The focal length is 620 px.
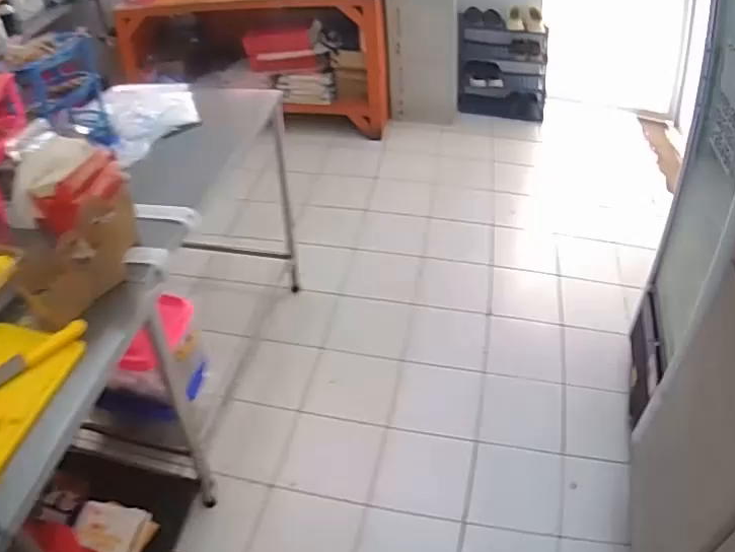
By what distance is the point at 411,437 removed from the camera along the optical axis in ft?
6.724

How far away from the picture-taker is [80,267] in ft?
3.595

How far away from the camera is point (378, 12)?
10.342ft

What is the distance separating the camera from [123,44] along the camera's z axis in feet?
11.771

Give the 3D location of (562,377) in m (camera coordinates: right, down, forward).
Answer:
(0.747, 0.360, 2.238)

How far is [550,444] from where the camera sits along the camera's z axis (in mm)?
1995

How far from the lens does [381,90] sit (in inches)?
134.31

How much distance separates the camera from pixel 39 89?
1.531 metres

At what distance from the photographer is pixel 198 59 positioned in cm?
353.8

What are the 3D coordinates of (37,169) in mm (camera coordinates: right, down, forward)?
(-769, -267, 1315)

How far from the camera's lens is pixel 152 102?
6.168 ft

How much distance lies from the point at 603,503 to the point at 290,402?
3.664 feet

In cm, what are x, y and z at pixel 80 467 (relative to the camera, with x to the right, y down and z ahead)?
(-80.3, 55.2, 158.0)
